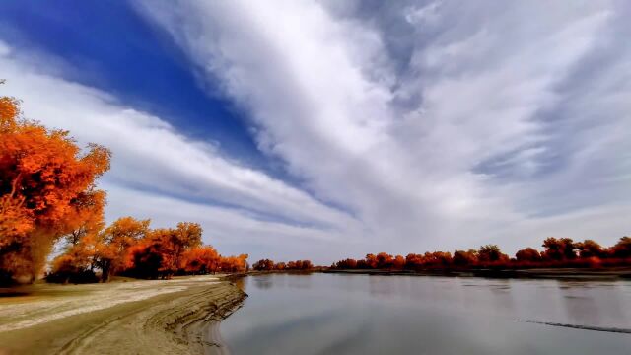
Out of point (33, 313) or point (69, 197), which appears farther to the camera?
point (69, 197)

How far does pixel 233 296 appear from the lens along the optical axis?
46531 mm

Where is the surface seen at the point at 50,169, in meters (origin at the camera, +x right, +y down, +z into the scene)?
(-26.21, -0.83, 30.56)

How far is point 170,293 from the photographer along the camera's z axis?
36.8 m

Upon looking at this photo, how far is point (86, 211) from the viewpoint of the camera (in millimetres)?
36875

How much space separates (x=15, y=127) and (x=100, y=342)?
27.7 meters

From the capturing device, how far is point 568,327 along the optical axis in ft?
79.2

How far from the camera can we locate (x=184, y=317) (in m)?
26.1

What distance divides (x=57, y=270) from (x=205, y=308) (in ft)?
159

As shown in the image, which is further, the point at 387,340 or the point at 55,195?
the point at 55,195

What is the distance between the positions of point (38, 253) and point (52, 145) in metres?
14.9

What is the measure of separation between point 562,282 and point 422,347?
7729 cm

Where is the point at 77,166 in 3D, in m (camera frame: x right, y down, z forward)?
(-25.15, -1.20, 32.59)

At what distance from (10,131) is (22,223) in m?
8.82

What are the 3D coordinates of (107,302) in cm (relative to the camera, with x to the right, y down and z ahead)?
(-1781, 1070, 2648)

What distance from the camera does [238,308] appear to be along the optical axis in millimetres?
40312

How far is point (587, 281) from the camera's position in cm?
7606

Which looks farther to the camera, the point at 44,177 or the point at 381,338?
the point at 44,177

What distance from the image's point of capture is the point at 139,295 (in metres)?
33.2

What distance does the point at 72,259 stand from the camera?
194ft

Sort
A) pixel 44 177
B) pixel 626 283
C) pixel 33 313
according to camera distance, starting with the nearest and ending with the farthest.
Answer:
pixel 33 313 < pixel 44 177 < pixel 626 283

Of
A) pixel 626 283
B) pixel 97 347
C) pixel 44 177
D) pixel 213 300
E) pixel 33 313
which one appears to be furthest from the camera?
pixel 626 283

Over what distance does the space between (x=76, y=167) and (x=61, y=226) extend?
27.4ft
